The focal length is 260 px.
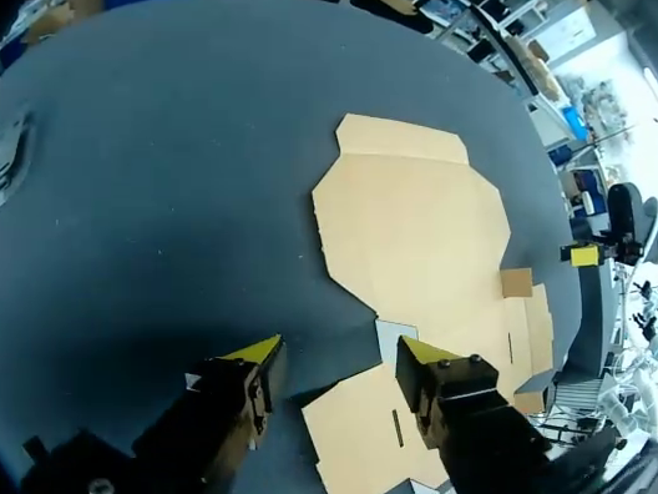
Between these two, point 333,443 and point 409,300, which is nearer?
point 333,443

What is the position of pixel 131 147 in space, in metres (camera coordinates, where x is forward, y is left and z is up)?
(0.152, 0.156, 0.077)

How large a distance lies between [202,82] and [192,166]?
0.298 ft

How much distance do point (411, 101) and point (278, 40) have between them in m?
0.178

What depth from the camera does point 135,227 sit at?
14.7cm

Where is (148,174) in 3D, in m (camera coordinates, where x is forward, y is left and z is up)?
(0.156, 0.134, 0.054)

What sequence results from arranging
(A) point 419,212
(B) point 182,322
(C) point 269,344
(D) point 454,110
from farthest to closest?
(D) point 454,110 → (A) point 419,212 → (B) point 182,322 → (C) point 269,344

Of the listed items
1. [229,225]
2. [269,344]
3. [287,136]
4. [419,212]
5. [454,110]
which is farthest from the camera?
[454,110]

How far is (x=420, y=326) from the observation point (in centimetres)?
21.7

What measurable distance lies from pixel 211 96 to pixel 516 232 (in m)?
0.417

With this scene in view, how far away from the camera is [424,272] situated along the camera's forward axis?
0.230m

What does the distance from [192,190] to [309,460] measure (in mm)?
223

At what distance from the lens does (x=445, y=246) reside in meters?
0.247

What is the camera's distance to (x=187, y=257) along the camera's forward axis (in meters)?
0.158

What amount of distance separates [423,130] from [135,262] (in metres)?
0.310

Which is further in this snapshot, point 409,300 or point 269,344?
point 409,300

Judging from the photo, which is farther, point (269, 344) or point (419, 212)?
point (419, 212)

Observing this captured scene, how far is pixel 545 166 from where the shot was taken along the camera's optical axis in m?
0.454

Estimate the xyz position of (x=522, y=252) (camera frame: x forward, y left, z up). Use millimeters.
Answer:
(314, -288, -8)

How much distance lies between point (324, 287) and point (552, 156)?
4.058 m

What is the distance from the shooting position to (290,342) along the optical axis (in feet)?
0.568

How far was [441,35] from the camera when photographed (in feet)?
3.715

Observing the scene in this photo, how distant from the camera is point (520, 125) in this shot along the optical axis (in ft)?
1.430
